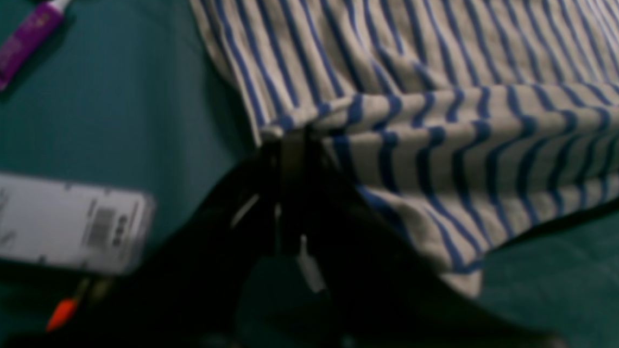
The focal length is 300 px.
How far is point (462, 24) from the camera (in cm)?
23.6
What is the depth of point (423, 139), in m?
0.183
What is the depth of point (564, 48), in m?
0.240
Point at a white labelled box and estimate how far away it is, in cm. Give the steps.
Pixel: (44, 221)
Edge pixels: (42, 265), (54, 180)
Size in the image = sqrt((54 - 42)^2 + (265 - 180)^2) = 86 px
Real size ≈ 5.0 cm
Depth = focal length * real size / size in the image = 300 * 5.0 / 86 = 17.4 cm
